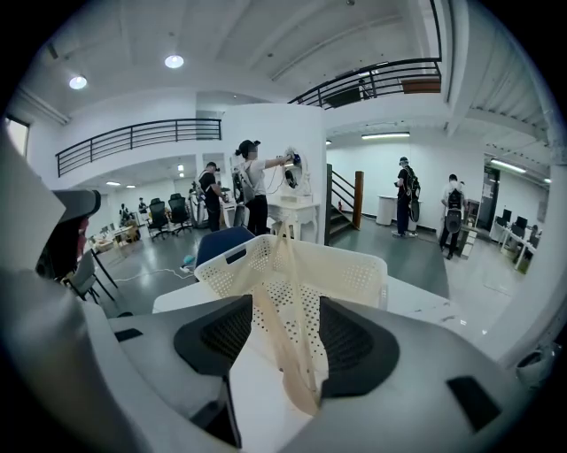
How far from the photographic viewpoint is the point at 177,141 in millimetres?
3041

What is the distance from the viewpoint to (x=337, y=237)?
8.588 ft

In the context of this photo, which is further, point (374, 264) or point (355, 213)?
point (355, 213)

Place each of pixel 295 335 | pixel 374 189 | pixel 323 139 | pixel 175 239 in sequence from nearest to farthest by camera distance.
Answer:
pixel 295 335, pixel 323 139, pixel 175 239, pixel 374 189

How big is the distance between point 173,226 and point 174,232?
63.7 centimetres

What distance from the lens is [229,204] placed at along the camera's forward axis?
120.58 inches

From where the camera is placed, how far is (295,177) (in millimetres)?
1996

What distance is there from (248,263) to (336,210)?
10.221ft

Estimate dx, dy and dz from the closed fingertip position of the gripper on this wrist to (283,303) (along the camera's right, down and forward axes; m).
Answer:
(0.007, 0.164, 0.258)

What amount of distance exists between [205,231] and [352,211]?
454.9 centimetres

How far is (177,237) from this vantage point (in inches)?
115.17

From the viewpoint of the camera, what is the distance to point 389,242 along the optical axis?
2245mm

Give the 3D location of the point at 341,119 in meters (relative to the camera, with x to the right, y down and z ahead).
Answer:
(1.353, -2.582, 2.470)

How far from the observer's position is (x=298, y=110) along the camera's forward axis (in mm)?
1554

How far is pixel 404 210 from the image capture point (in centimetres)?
223.9

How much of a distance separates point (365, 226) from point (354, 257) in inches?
134.83

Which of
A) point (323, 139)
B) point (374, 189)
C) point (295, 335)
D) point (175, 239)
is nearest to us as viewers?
point (295, 335)

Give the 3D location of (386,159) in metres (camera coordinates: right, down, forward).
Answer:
(2.851, -1.944, 2.915)

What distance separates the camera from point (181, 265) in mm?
1804

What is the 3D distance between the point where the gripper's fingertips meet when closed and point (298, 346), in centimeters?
25.2

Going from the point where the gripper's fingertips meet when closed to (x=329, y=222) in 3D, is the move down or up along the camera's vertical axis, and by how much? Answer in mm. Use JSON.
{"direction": "up", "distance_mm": 162}

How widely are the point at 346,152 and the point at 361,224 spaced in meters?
2.332

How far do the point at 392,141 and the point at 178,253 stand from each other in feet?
18.872

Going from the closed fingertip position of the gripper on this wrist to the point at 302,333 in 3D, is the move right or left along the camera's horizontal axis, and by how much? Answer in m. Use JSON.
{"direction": "right", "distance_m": 0.052}

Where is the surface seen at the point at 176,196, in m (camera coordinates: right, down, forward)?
(-3.010, -0.923, 3.112)

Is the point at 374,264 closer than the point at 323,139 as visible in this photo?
Yes
